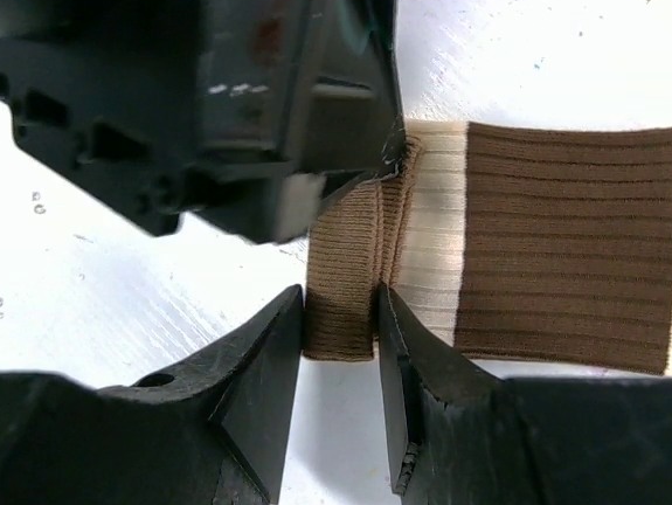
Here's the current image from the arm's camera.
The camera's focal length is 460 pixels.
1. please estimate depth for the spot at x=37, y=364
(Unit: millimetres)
176 millimetres
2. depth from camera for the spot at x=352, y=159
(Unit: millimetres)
117 millimetres
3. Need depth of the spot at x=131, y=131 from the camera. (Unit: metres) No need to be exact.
0.06 metres
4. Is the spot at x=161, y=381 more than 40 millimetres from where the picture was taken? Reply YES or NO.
YES
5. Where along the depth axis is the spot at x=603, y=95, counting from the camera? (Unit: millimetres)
145 millimetres
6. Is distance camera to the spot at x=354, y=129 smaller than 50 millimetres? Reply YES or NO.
NO
